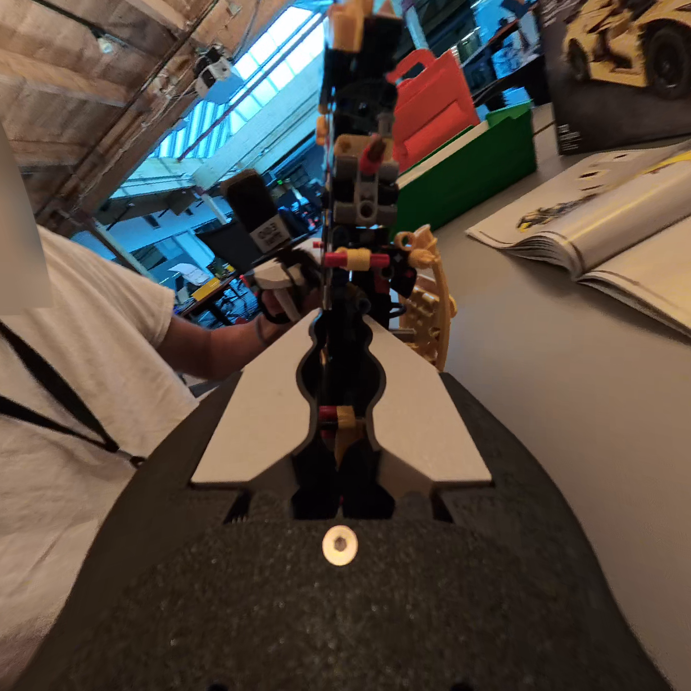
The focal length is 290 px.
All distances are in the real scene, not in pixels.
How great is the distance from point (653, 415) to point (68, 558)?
1.391ft

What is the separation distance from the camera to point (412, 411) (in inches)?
3.17

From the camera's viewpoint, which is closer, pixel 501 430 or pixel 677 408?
pixel 501 430

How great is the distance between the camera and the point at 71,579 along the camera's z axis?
23.7cm

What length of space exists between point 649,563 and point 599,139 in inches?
20.87

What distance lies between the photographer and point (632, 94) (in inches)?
13.50

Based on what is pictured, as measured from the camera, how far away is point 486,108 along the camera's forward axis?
4.492 feet

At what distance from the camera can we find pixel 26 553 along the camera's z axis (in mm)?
226

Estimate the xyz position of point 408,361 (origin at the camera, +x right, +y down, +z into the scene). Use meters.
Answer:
(0.022, 0.006, 0.100)

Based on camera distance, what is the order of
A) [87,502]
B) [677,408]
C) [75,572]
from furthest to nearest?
[87,502] → [75,572] → [677,408]

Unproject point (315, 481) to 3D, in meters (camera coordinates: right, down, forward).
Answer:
(-0.013, 0.059, 0.126)

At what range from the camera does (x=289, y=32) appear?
16.363 feet

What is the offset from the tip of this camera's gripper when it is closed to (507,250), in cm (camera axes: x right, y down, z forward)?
(19.5, -9.8, 19.4)

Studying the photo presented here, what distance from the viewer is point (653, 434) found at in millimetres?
144

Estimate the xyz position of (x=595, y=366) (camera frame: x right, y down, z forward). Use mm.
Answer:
(160, 13, 185)

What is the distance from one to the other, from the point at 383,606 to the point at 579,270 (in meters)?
0.29

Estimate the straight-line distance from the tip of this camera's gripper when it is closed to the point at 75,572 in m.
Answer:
0.32

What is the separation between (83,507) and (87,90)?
5286 millimetres

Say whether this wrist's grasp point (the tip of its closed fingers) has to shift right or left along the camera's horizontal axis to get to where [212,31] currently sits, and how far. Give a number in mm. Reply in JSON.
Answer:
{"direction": "left", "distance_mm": 1824}

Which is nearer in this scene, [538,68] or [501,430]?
[501,430]

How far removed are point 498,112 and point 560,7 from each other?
192mm

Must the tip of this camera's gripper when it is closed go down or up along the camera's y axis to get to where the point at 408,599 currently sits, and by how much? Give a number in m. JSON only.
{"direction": "down", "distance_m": 0.053}

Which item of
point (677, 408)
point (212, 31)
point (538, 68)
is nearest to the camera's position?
point (677, 408)

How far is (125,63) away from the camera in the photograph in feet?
12.27

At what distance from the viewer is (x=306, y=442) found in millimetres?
72

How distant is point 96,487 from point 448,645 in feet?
1.17

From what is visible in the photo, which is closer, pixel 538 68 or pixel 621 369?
pixel 621 369
